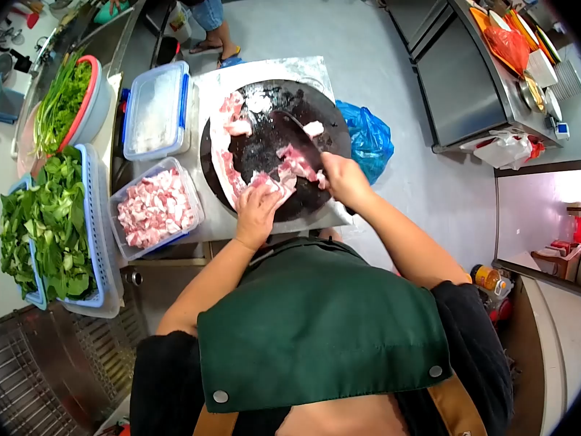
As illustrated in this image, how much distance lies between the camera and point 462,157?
3.744 ft

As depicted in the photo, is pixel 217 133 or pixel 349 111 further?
pixel 349 111

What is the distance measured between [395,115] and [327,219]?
1136 mm

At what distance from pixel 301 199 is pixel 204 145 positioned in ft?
0.846

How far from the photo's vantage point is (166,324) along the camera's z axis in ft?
0.878

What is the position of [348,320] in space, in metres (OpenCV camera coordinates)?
(0.056, 0.096, 0.189)

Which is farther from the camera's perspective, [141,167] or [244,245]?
[141,167]

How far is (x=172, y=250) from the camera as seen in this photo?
122.9 centimetres

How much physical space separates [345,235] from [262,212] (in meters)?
0.873

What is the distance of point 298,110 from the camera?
1.558 ft

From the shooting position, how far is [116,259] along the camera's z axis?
0.461 metres

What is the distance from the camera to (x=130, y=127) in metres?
0.425

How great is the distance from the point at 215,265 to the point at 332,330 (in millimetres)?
259

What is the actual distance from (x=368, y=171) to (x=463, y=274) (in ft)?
2.832

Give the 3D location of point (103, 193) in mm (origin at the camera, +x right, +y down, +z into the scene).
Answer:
(-503, -68, 445)

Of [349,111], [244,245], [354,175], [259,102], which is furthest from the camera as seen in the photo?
[349,111]

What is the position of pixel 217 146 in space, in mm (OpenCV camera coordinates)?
(-160, -160, 459)

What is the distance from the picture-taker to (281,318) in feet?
0.652

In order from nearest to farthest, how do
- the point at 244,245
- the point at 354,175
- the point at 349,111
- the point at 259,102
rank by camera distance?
the point at 354,175 < the point at 244,245 < the point at 259,102 < the point at 349,111

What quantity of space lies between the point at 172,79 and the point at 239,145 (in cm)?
26.0

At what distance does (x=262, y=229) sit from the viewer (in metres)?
0.438

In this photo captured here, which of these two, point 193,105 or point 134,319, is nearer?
point 193,105

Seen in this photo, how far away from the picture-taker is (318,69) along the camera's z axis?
0.508 meters
